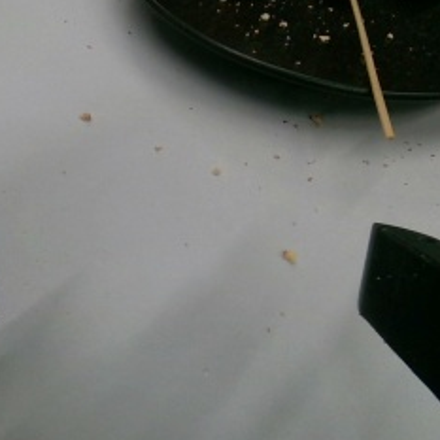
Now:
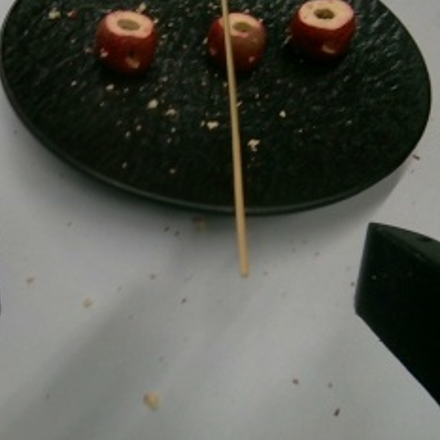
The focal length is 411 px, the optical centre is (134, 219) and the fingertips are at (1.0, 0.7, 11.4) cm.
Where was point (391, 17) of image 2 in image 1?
out of view
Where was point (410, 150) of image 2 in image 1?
out of view
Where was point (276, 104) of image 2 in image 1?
[385, 27]
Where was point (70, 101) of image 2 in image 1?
[190, 2]
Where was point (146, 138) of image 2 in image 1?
[265, 40]
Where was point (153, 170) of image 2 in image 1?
[281, 60]
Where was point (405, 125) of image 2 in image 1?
out of view
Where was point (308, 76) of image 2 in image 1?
[411, 10]
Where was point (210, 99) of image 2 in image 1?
[317, 19]
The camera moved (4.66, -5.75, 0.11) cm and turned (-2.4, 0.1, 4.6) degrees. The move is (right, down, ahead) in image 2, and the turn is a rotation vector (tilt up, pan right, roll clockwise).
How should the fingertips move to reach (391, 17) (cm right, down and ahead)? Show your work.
Same point in image 1: out of view, so can't triangulate
Depth by eye ~ 21.8 cm
Right of the camera ~ 13.8 cm
Down from the camera ~ -10.8 cm
From the fingertips = (right, down, depth) - fingertips = (13.8, -10.8, 21.8) - (1.0, 0.7, 11.4) = (12.8, -11.5, 10.4) cm
If I closed now, would that point be between the fingertips? no
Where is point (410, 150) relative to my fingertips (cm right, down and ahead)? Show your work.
Same point in image 1: out of view, so can't triangulate
Depth by eye ~ 16.8 cm
Right of the camera = (x - centre x) * depth / focal length = (410 - 134) * 16.8 / 411 = 11.3 cm
Down from the camera = (y - centre y) * depth / focal length = (150 - 219) * 16.8 / 411 = -2.8 cm
From the fingertips = (right, down, depth) - fingertips = (11.3, -2.8, 16.8) - (1.0, 0.7, 11.4) = (10.3, -3.5, 5.4) cm
If I closed now, would that point be between the fingertips? no
